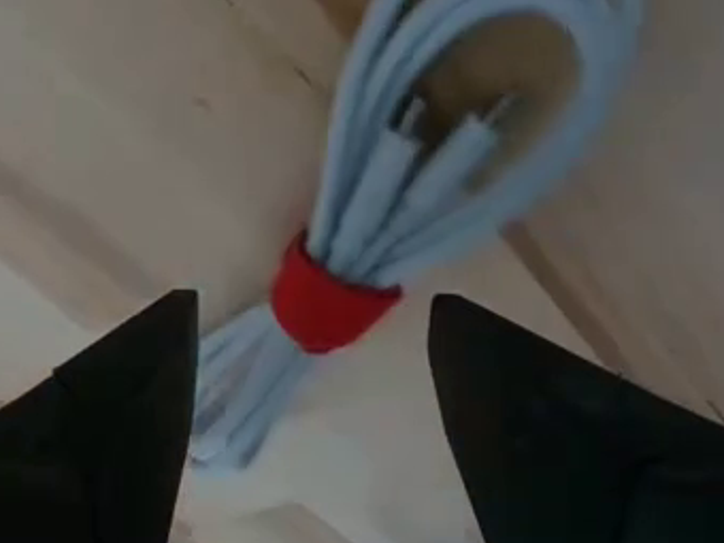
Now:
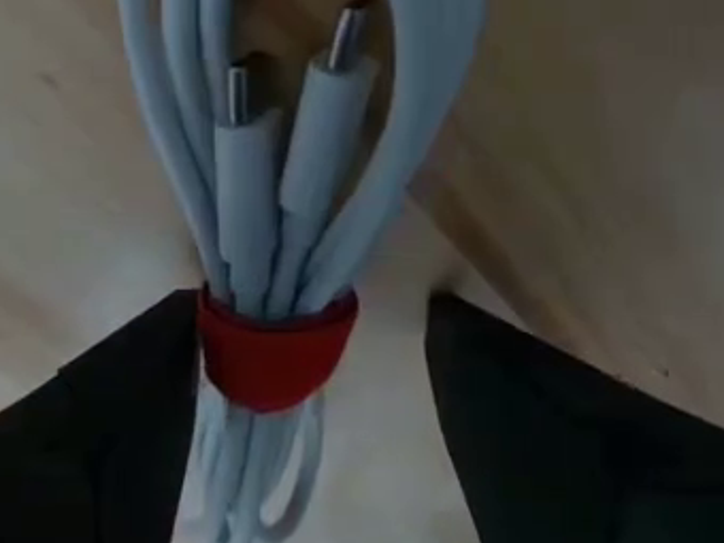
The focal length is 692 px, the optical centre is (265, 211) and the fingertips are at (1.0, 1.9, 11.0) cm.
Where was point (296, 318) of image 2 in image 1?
[364, 286]
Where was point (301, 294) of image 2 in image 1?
[377, 270]
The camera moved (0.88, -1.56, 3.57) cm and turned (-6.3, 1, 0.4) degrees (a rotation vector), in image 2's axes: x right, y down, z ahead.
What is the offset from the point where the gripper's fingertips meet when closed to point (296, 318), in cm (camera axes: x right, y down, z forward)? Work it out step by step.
In image 1: (364, 286)
Lens distortion: small
Without the rotation = (364, 286) rotated by (6.3, -1, -0.4) degrees = (351, 209)
Parallax in y = 209 − 318 = -109 px
Pixels from centre = 209 − 211 = -2 px
Depth = (focal length × move down − pixels from centre × move ahead) ÷ parallax = (692 × (-1.56) − (-2) × 3.57) ÷ (-109) = (-1079.52 − (-7.14)) ÷ (-109) = -1072.38 ÷ (-109) = 9.8 cm
Right of the camera = (x − centre x) × depth ÷ focal length = (296 − 265) × 9.8 ÷ 692 = 0.4 cm
Down from the camera = (y − centre y) × depth ÷ focal length = (318 − 211) × 9.8 ÷ 692 = 1.5 cm
Offset = (right, down, depth) − fingertips = (0.4, 1.5, 9.8) − (1.0, 1.9, 11.0) = (-0.6, -0.4, -1.2) cm
Would the fingertips close on that exact spot? yes
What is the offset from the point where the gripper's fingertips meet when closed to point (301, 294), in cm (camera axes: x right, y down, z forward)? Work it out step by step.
In image 1: (377, 270)
Lens distortion: small
Without the rotation = (377, 270) rotated by (6.3, -1, -0.4) degrees = (364, 193)
Parallax in y = 193 − 294 = -101 px
Pixels from centre = 193 − 211 = -18 px
Depth = (focal length × move down − pixels from centre × move ahead) ÷ parallax = (692 × (-1.56) − (-18) × 3.57) ÷ (-101) = (-1079.52 − (-64.26)) ÷ (-101) = -1015.26 ÷ (-101) = 10.1 cm
Right of the camera = (x − centre x) × depth ÷ focal length = (301 − 265) × 10.1 ÷ 692 = 0.5 cm
Down from the camera = (y − centre y) × depth ÷ focal length = (294 − 211) × 10.1 ÷ 692 = 1.2 cm
Offset = (right, down, depth) − fingertips = (0.5, 1.2, 10.1) − (1.0, 1.9, 11.0) = (-0.5, -0.7, -0.9) cm
Would the fingertips close on that exact spot? yes
